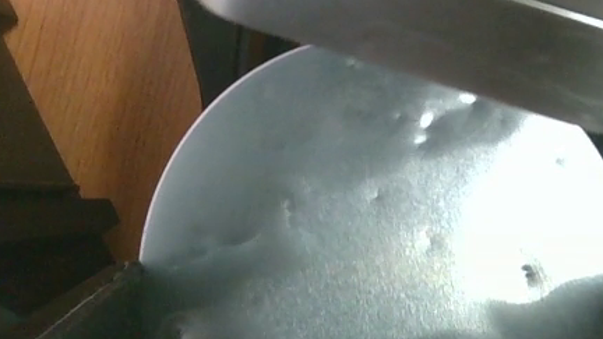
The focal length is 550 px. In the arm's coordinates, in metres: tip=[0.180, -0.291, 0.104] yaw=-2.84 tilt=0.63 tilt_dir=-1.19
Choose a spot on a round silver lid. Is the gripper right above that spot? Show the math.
Round silver lid: pixel (381, 250)
Going straight down, the gripper lands at: (385, 297)
Gap right in the image ~ 0.000 m
Gap up in the image ~ 0.009 m
Image right, in the arm's axes = (cos(yaw), sin(yaw)) = (cos(-2.84), sin(-2.84)) = (-0.955, -0.297)
Image up, in the arm's axes = (-sin(yaw), cos(yaw)) = (0.297, -0.955)
Move = gap right * image right + gap up * image up = 0.000 * (-0.955, -0.297) + 0.009 * (0.297, -0.955) = (0.003, -0.009) m
New position = tip + move = (0.180, -0.291) + (0.003, -0.009) = (0.183, -0.300) m
Length of the move = sqrt(0.003**2 + (-0.009)**2) = 0.009 m
Lined up (within 0.02 m)? 0.009 < 0.02, so yes
